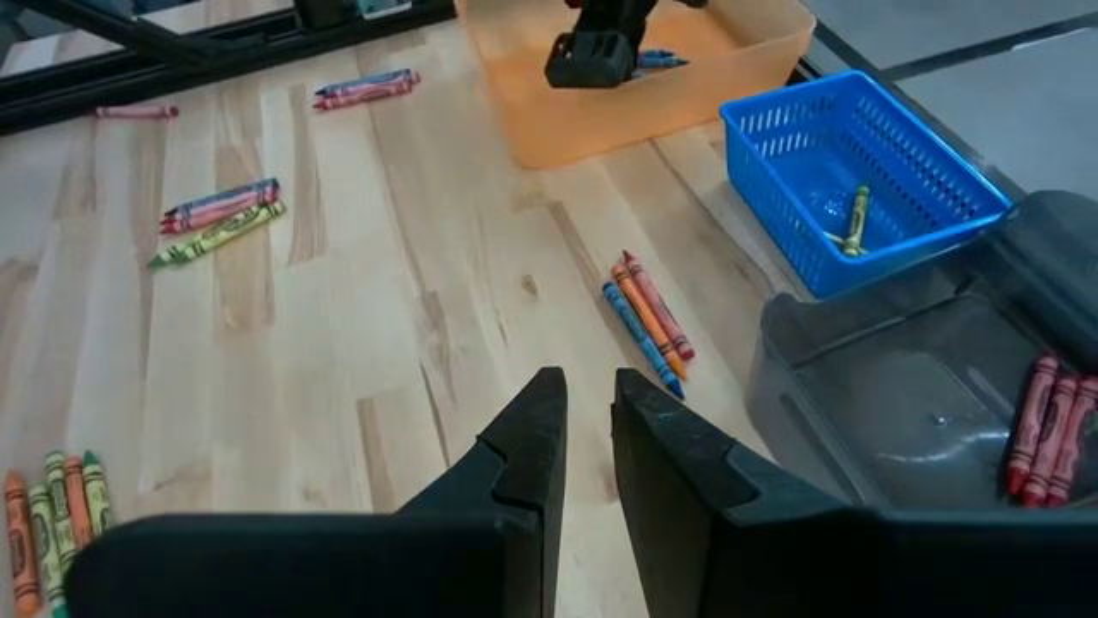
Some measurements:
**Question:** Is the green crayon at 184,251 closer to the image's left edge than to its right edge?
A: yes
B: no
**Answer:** A

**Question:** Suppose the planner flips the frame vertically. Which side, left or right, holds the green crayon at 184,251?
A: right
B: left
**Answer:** B

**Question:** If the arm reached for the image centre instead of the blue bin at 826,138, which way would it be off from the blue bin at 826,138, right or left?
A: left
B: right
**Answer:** A

